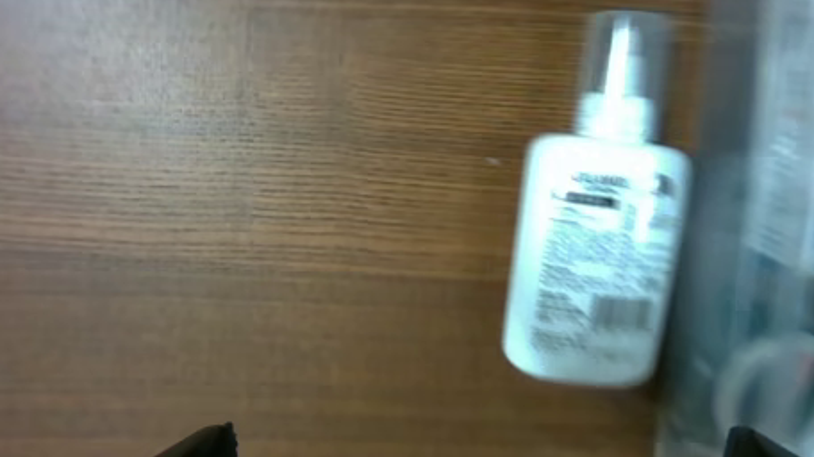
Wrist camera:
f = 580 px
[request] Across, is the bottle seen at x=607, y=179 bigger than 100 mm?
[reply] no
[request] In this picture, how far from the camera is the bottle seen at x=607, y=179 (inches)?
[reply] approx. 8.4 in
